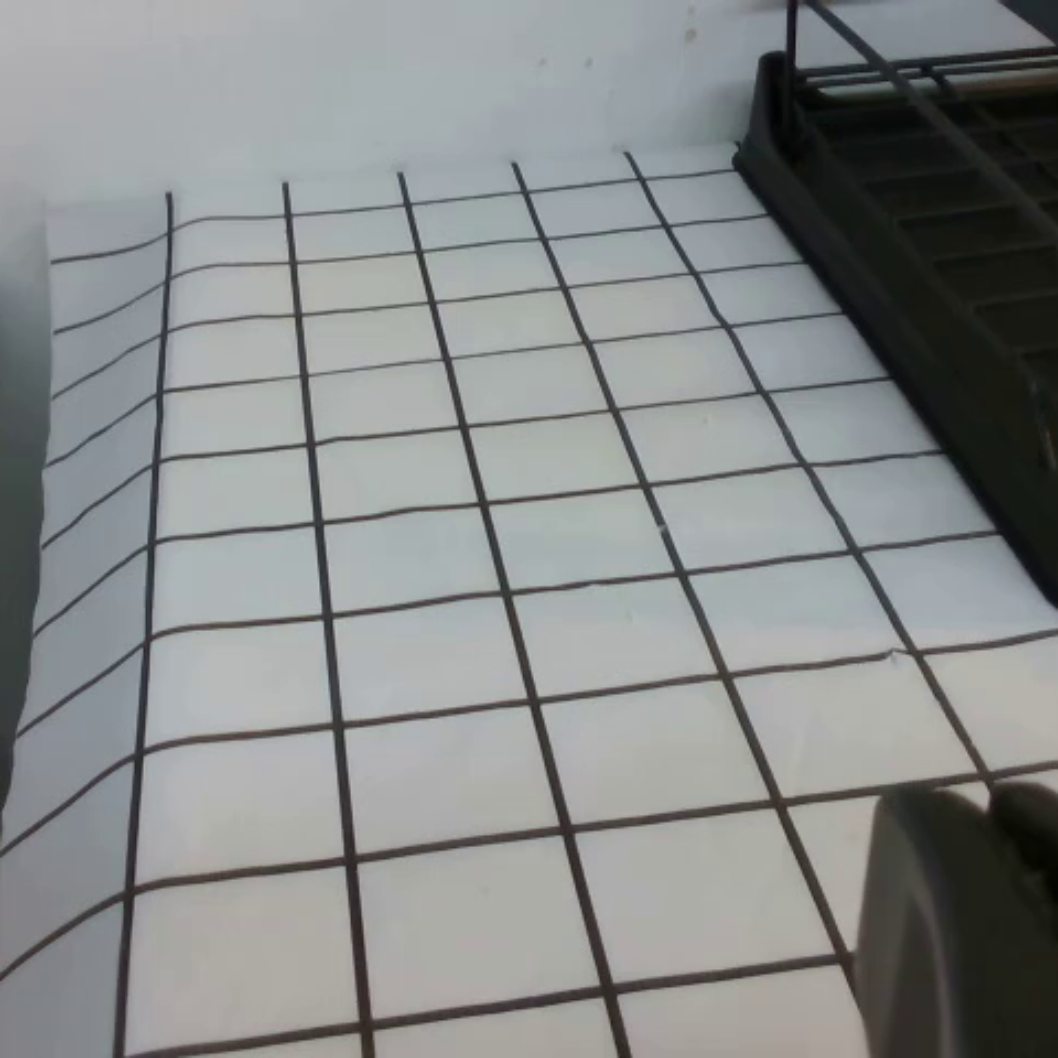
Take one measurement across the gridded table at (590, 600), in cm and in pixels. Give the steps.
Actual size ≈ 29.9 cm
Endpoints: (38, 603), (1041, 599)
Apparent size = sqrt((1041 - 38)^2 + (603 - 599)^2) = 1003 px
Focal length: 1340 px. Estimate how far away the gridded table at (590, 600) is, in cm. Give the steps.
Distance = focal length * actual size / apparent size = 1340 * 29.9 / 1003 = 39.9 cm
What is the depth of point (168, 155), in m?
0.579
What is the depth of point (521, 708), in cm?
36.5
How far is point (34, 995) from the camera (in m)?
0.304
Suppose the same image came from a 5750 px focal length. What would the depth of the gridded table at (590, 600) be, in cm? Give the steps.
Distance = focal length * actual size / apparent size = 5750 * 29.9 / 1003 = 171.4 cm
